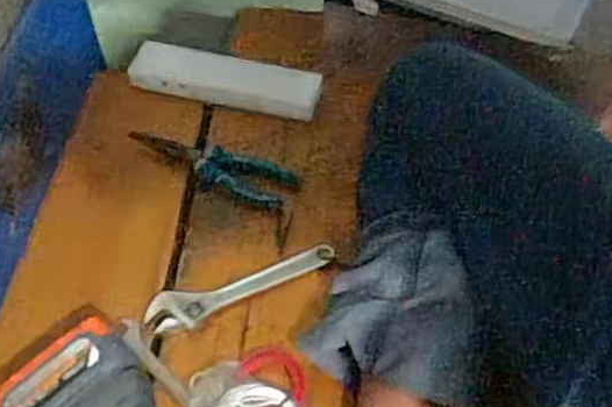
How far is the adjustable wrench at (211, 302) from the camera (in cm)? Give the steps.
Edges: (143, 318), (333, 261)
Actual span across the line of sight ≈ 19.4 cm
Span in the image = √((333 - 143)² + (318 - 261)²) = 198 px
Focal length ≈ 770 px
Depth = focal length · actual span / span in the image = 770 · 19.4 / 198 = 75.4 cm
